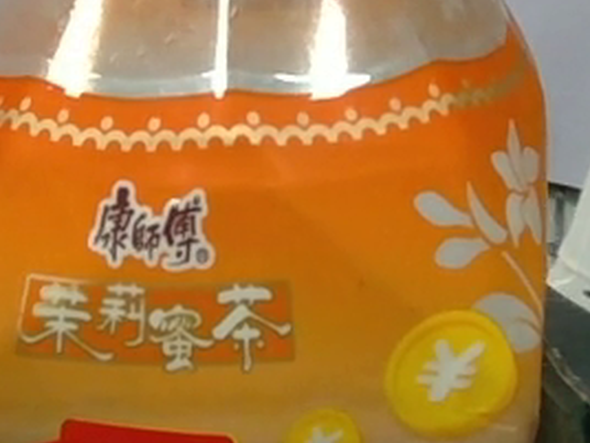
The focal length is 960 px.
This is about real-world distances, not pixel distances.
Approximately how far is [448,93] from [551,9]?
0.78m

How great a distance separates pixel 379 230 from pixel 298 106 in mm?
13

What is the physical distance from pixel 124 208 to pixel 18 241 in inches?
0.41

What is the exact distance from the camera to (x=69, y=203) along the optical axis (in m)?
0.08

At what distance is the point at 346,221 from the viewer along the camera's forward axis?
0.08 m

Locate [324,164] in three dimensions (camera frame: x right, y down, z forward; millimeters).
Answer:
(3, -5, 82)

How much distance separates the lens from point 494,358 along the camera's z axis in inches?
3.58

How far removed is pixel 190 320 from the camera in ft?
0.27

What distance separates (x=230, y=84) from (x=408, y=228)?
0.02 m

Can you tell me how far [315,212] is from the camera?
0.08 metres

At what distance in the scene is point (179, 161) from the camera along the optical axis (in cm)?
8.2

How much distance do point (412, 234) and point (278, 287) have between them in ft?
0.04

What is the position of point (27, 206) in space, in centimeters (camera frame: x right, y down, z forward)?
(-2.4, -0.2, 8.5)

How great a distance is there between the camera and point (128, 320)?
8.4cm

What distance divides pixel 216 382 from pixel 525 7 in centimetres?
79.4

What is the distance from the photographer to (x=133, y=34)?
8.6 cm

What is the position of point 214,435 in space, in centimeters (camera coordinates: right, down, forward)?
(-0.7, 1.8, 8.4)

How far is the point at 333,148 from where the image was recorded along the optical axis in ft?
0.27
